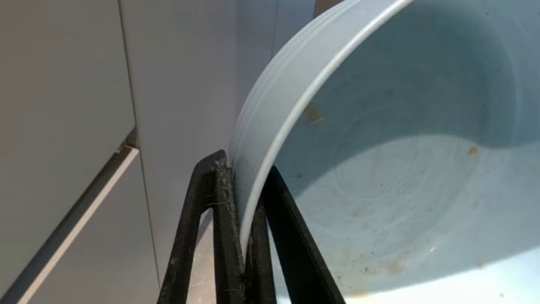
Does the spot at (148, 164) appear closer to the camera than the spot at (191, 99) in this picture?

Yes.

Depth estimate for the spot at (123, 247), please. Reply in plain English.

The spot at (123, 247) sits about 20.5 inches away.

How far does the spot at (78, 56) lie from the point of view of this shot? Reply in plain English.

About 14.0 inches from the camera.

What is the range offset of the spot at (177, 88) behind the spot at (61, 143)? Reply in plain English.

I'd say 7.9 inches.

Looking at this photo, what's the depth of the spot at (33, 207)? Reply in plain English.

Around 13.5 inches.

Between the spot at (177, 88) and the spot at (78, 56), what's the distance? Reply in plain English.

8.2 inches or so.

How far are the spot at (191, 99) and the spot at (33, 207) from each other? Reply in plain English.

Best guess: 11.9 inches.

